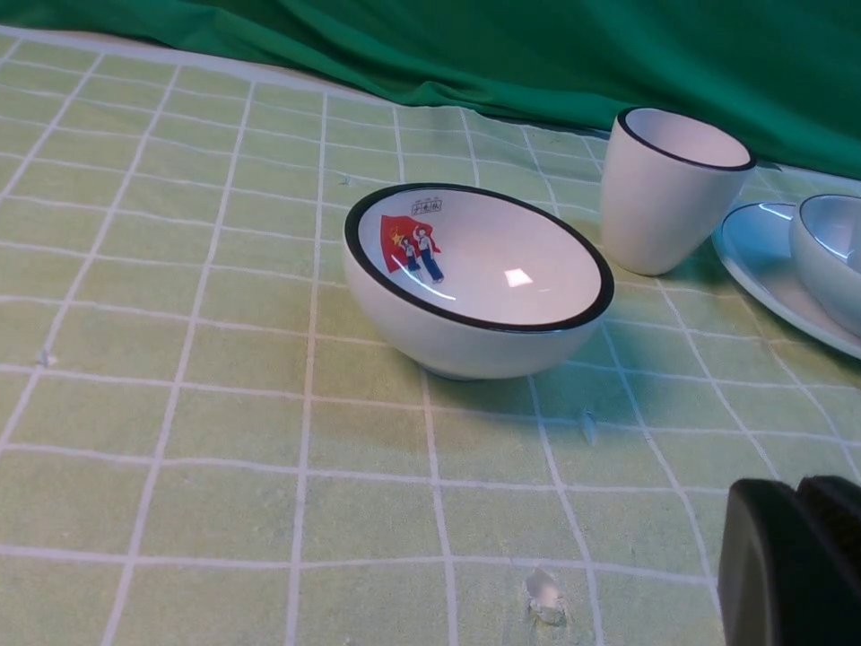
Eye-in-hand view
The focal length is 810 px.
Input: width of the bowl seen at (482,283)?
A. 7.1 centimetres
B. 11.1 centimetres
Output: B.
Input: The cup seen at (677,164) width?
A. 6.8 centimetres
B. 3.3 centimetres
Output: A.
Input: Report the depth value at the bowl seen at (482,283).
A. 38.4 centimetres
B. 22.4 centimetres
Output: A.
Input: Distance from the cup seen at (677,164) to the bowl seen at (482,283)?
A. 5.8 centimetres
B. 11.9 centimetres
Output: B.
